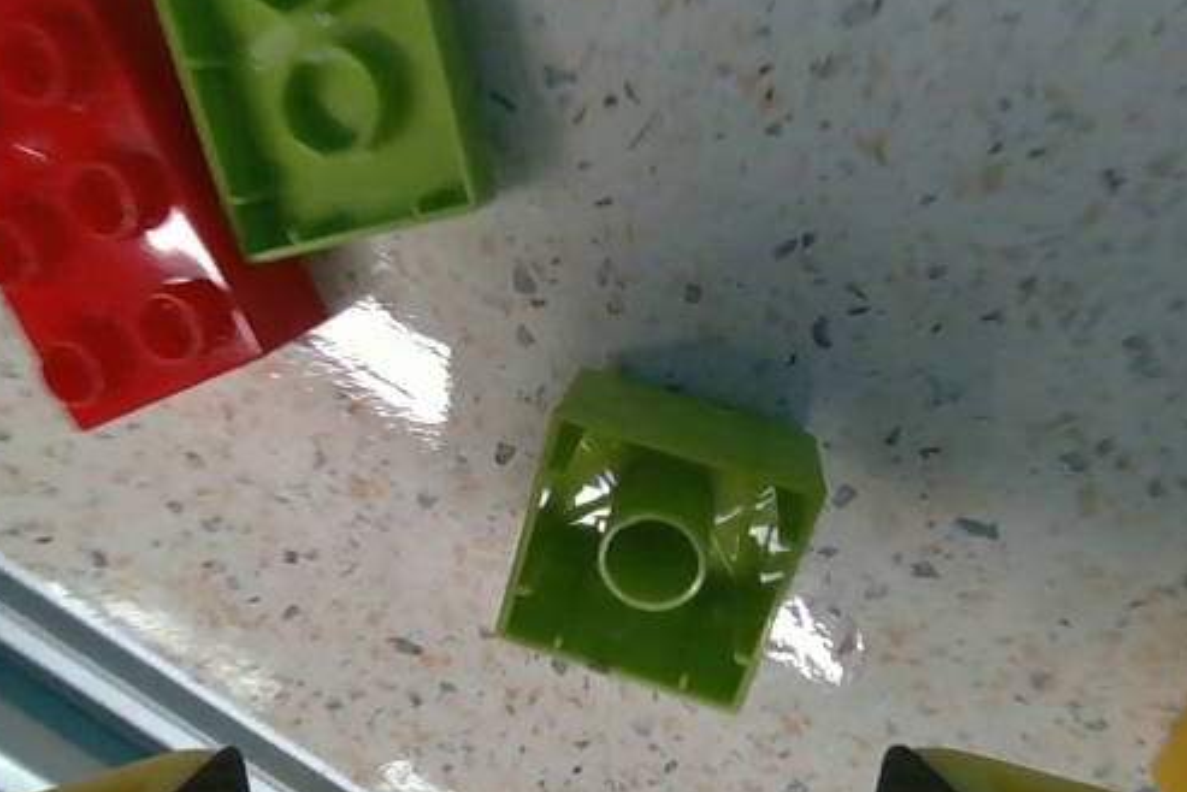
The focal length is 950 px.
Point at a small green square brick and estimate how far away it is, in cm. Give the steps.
Pixel: (675, 506)
Edge pixels: (620, 672), (706, 402)
Size in the image = √((706 − 620)² + (672 − 402)²) = 283 px
Real size ≈ 3.5 cm
Distance = focal length × real size / size in the image = 950 × 3.5 / 283 = 11.7 cm
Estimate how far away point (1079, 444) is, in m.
0.118
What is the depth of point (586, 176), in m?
0.118
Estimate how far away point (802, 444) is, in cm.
11.5
